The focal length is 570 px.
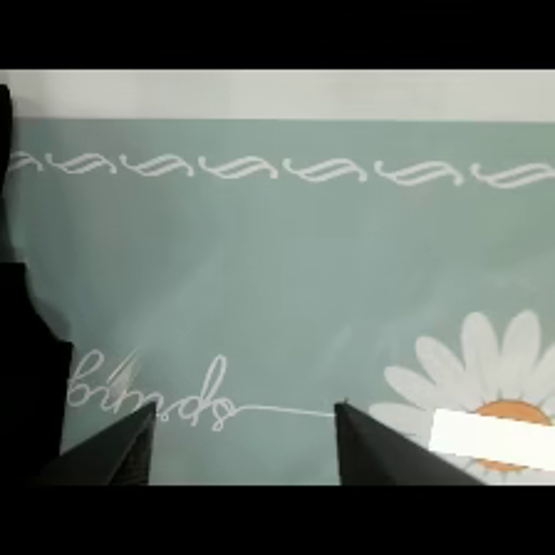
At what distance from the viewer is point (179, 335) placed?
0.911 feet

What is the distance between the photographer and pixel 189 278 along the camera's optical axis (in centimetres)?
26.3

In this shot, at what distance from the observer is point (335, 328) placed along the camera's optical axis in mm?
255

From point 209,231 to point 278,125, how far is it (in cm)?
5.5

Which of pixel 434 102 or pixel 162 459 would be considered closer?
pixel 434 102

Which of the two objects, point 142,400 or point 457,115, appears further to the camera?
point 142,400

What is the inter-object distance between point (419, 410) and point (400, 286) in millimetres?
62

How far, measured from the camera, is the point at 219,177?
240mm

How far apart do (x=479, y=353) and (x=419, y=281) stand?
41 mm

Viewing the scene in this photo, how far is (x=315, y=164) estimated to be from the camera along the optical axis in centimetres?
22.8

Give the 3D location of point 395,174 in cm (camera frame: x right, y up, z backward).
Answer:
(6.0, 5.3, -22.3)

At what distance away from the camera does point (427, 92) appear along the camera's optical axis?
0.682 feet

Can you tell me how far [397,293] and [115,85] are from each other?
0.15 meters

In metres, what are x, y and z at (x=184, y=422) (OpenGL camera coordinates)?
(-0.030, -0.060, -0.300)

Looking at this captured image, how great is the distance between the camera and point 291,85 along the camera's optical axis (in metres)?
0.22

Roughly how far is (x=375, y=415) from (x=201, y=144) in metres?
0.15

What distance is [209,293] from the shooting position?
10.39 inches

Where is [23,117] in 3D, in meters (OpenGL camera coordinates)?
(-0.095, 0.084, -0.249)

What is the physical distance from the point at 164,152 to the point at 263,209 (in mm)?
48

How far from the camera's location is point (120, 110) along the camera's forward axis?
237 millimetres
